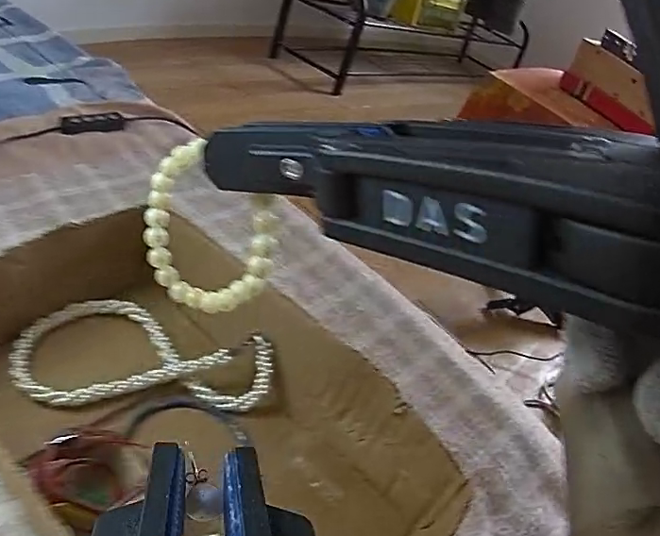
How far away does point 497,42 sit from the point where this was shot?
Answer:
About 274.0 centimeters
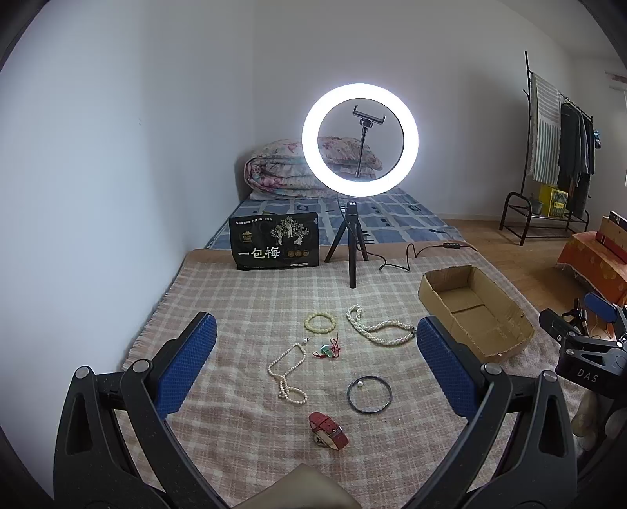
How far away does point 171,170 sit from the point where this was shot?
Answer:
About 56.5 centimeters
